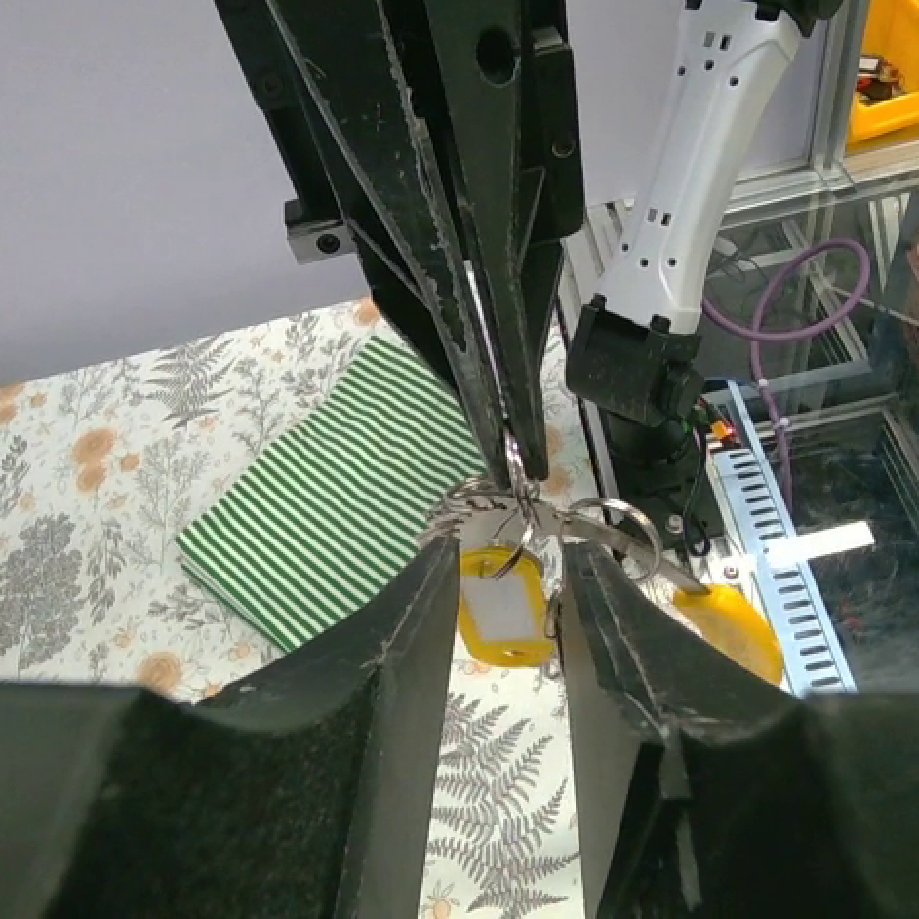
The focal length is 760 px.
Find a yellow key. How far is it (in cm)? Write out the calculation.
Pixel: (724, 617)
Edge pixels: (704, 596), (782, 678)
Size in the image = √((782 - 704)² + (678 - 596)²) = 113 px
Actual size ≈ 2.7 cm
Depth = focal length × actual size / size in the image = 760 × 2.7 / 113 = 18.2 cm
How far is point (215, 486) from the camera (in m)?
0.690
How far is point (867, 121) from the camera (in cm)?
76.7
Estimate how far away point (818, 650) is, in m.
0.509
